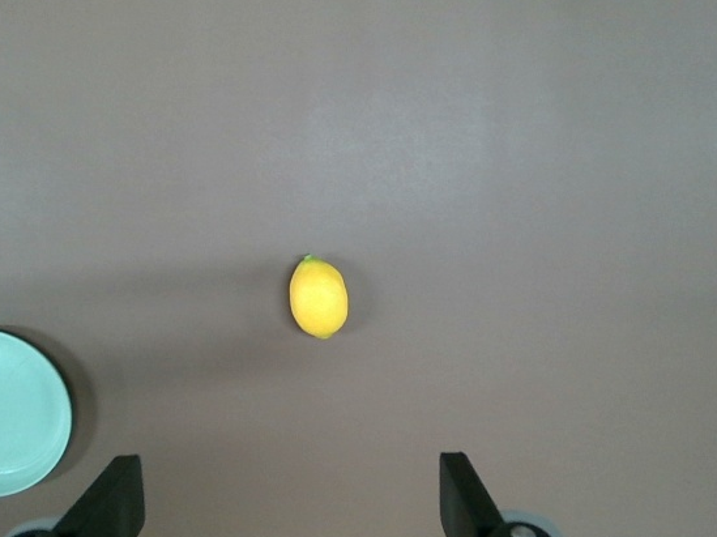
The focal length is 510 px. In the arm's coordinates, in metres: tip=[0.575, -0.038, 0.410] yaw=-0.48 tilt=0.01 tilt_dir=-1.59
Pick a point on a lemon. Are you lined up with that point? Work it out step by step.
Lemon: pixel (318, 288)
Going straight down, the gripper lands at: (310, 290)
Error right in the picture ≈ 0.008 m
Error up in the picture ≈ 0.003 m
Picture right, in the arm's axes = (cos(yaw), sin(yaw)) = (cos(-0.48), sin(-0.48)) = (0.887, -0.462)
Picture up, in the arm's axes = (-sin(yaw), cos(yaw)) = (0.462, 0.887)
Move = error right · picture right + error up · picture up = 0.008 · (0.887, -0.462) + 0.003 · (0.462, 0.887) = (0.008, -0.001) m
New position = tip + move = (0.575, -0.038) + (0.008, -0.001) = (0.583, -0.039) m
Distance to move = √(0.008² + (-0.001)²) = 0.008 m
Lined up (within 0.02 m)? 0.008 < 0.02, so yes
